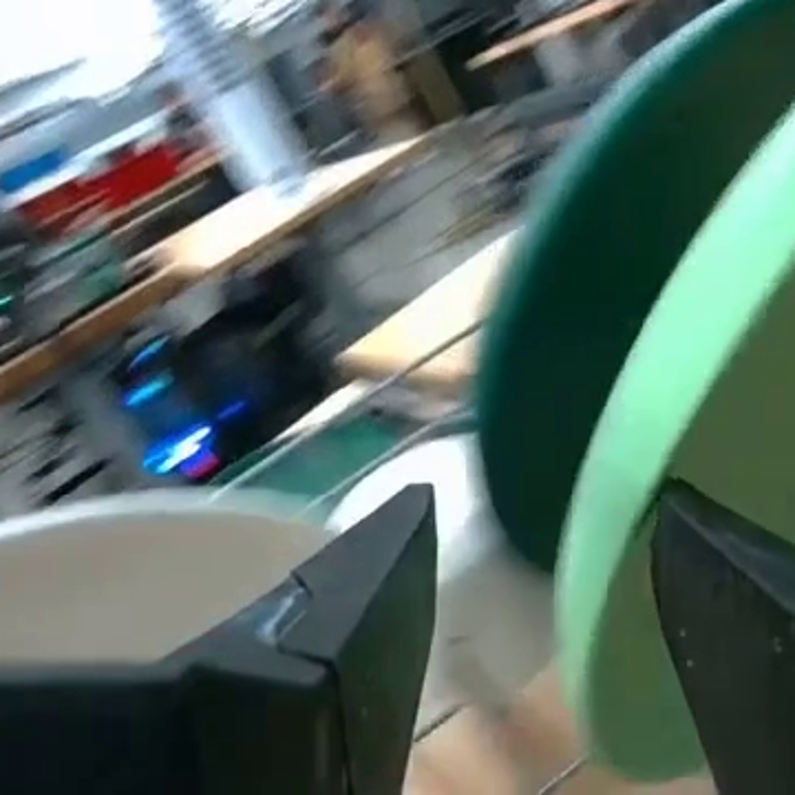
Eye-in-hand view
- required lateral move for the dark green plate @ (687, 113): Right
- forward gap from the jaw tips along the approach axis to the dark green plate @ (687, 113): 4 in
